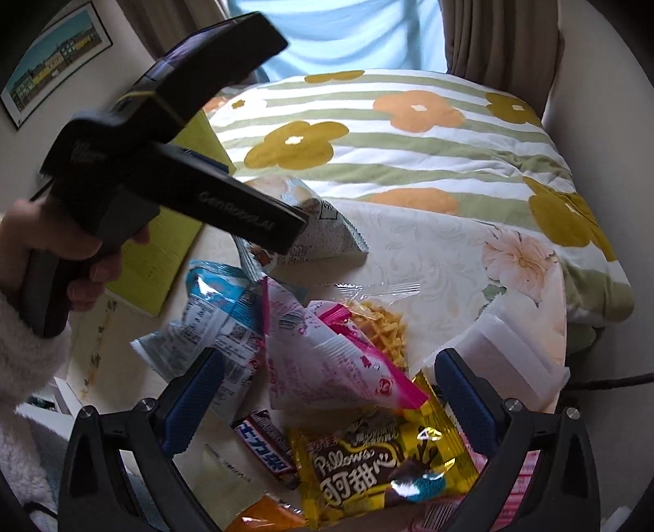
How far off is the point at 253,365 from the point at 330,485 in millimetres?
110

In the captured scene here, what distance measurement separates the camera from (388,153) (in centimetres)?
55.8

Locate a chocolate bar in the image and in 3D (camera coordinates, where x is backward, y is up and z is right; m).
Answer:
(265, 446), at (-0.158, -0.130, -0.049)

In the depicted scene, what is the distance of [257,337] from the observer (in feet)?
0.626

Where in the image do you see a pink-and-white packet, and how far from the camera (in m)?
[327, 364], 0.124 m

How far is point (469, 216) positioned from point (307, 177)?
1.226ft

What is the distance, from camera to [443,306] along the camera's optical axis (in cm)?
19.6

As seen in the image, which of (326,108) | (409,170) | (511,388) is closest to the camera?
(511,388)

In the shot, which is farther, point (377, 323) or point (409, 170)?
point (409, 170)

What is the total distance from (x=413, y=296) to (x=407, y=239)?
0.058 metres

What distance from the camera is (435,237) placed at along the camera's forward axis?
22.5 centimetres

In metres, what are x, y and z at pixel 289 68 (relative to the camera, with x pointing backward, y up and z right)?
(-1.052, 1.204, -0.225)

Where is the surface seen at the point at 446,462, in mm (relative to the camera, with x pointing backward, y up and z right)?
(-100, -102, 66)

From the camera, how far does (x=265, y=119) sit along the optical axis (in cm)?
75.1

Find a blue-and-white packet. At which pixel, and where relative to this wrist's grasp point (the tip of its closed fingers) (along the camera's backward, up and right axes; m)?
(216,319), offset (-0.047, 0.006, -0.086)

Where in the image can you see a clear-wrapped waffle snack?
[380,323]

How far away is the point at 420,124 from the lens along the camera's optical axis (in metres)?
0.587

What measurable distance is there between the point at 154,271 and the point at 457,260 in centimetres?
30.9

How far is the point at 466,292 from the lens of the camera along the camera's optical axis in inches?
7.72

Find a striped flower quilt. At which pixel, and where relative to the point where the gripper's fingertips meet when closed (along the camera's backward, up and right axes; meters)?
(408,135), offset (-0.446, 0.425, 0.217)

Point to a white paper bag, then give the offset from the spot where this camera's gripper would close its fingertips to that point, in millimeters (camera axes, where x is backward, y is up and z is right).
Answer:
(502, 359), offset (-7, -19, 120)

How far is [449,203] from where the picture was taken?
1.305 feet

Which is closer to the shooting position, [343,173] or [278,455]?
[278,455]
